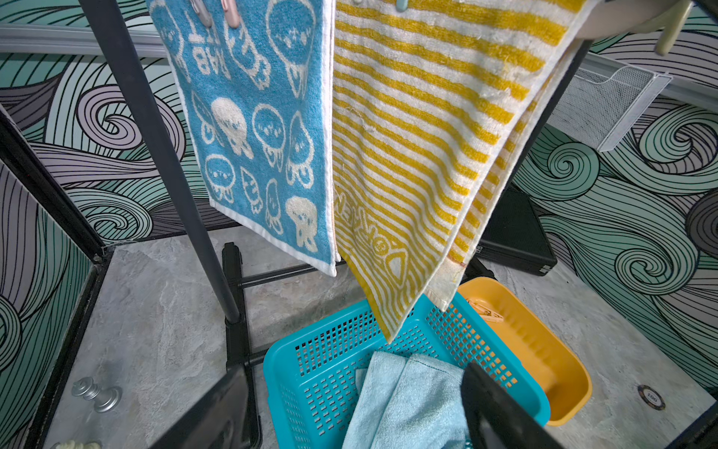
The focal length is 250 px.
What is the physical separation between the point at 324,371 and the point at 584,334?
1.887 feet

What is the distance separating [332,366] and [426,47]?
45.9cm

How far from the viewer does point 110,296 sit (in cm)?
50.1

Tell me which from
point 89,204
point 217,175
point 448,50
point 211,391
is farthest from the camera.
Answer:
point 89,204

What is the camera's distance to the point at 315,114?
7.78 inches

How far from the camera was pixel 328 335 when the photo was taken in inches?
16.69

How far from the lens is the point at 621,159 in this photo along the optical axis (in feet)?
2.003

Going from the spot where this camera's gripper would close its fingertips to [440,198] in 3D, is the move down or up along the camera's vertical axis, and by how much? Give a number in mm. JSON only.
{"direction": "up", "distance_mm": 76}

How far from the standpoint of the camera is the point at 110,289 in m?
0.512

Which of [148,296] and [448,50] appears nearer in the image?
[448,50]

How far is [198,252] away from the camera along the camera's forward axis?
33.4 centimetres

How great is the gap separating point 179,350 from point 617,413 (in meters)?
0.800

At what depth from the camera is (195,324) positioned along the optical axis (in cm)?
48.3

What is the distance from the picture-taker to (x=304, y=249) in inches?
11.97

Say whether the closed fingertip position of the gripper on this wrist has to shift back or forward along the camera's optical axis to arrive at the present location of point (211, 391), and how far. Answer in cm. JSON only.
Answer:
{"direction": "back", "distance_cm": 1.8}

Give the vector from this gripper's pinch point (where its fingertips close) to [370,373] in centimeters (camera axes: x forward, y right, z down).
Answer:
(33.8, 2.8, 18.3)

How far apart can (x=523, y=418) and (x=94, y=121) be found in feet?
2.286

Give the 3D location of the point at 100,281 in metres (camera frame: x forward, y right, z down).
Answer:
(0.535, -0.543, 0.104)

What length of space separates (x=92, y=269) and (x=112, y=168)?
0.236m

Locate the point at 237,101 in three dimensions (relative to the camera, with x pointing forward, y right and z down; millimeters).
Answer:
(267, -124, -126)

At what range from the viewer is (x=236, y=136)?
0.293 meters

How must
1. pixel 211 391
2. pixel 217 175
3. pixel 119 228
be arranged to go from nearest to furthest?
1. pixel 211 391
2. pixel 217 175
3. pixel 119 228

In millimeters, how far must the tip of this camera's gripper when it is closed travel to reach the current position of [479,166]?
164

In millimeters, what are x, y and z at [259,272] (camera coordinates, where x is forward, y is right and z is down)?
(576, -216, 94)

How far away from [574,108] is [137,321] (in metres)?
1.055

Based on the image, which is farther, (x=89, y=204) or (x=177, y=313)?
(x=89, y=204)

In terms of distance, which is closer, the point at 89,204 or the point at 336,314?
the point at 336,314
